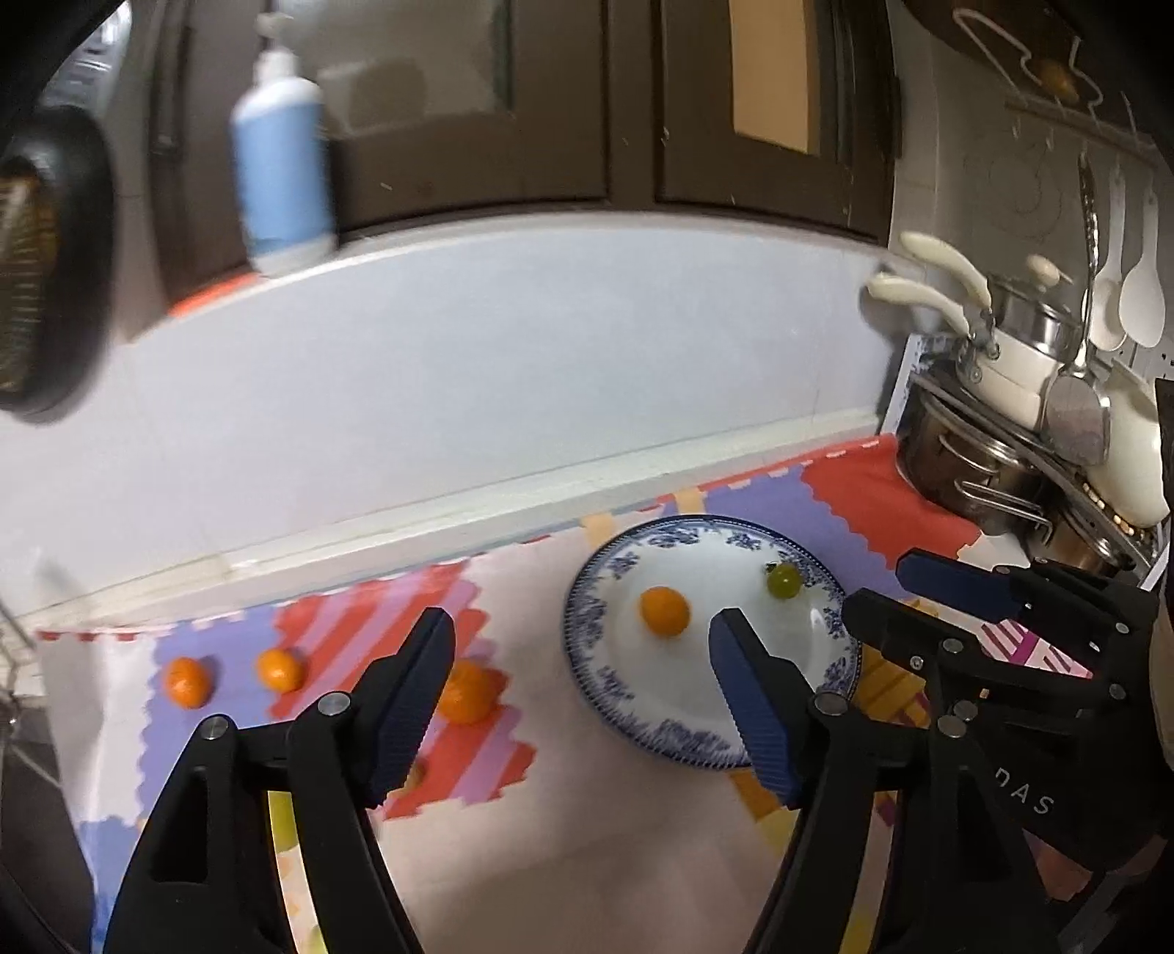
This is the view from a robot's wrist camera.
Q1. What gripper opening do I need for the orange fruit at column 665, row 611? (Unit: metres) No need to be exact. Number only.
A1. 0.03

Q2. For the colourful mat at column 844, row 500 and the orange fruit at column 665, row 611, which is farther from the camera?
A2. colourful mat

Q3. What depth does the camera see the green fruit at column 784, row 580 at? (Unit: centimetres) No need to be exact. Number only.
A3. 31

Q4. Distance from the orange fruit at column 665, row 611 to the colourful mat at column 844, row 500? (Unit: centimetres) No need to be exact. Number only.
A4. 26

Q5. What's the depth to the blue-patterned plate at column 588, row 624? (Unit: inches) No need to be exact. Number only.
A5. 12

